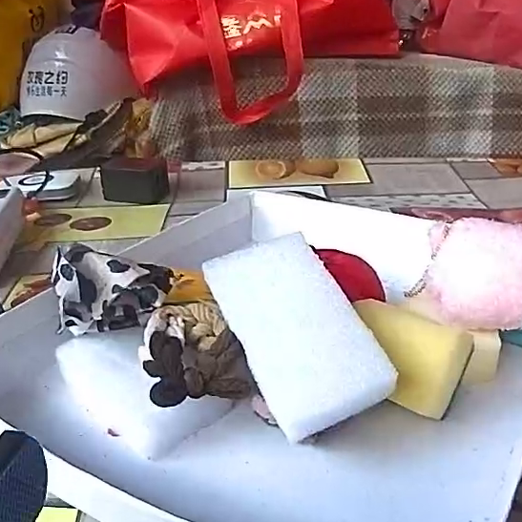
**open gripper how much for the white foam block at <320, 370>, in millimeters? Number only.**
50

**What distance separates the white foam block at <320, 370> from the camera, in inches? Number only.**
9.3

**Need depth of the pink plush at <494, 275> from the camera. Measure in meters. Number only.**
0.288

